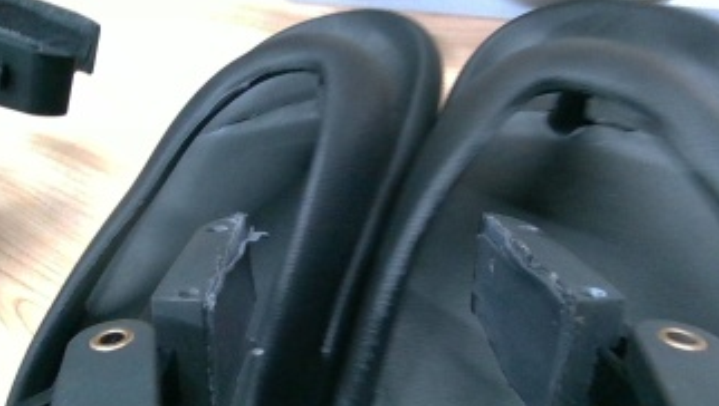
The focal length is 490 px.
<question>I'd like the distance from the camera to the spot at pixel (110, 288).</question>
<answer>Depth: 0.15 metres.</answer>
<question>the depth at the spot at pixel (70, 150)?</question>
<answer>It's roughly 0.26 metres from the lens.</answer>
<question>Give the depth of the spot at pixel (197, 215) relative to the camera.</question>
<answer>I'd say 0.16 metres.</answer>
<question>depth of the spot at pixel (579, 70)</question>
<answer>Somewhere near 0.13 metres.</answer>
<question>Where along the depth axis is the spot at pixel (563, 186), counting from the camera?</question>
<answer>0.17 metres, roughly.</answer>
<question>Estimate how far from the lens the spot at pixel (474, 344) is.</question>
<answer>It's about 0.15 metres away.</answer>
